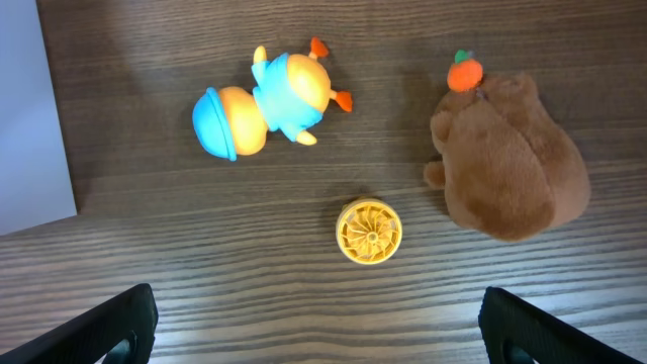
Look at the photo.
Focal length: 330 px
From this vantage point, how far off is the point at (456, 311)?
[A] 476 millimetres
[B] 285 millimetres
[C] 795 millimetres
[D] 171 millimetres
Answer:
[B] 285 millimetres
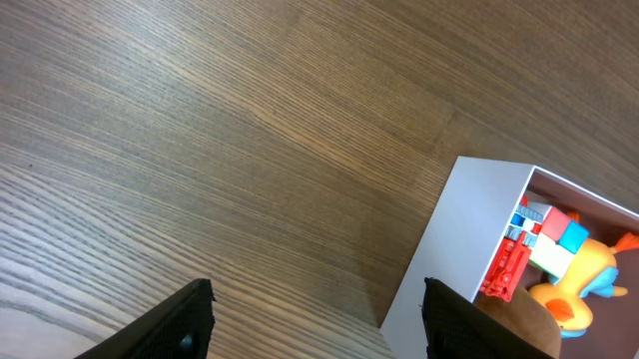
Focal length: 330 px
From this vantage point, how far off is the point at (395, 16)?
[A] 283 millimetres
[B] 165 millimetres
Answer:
[A] 283 millimetres
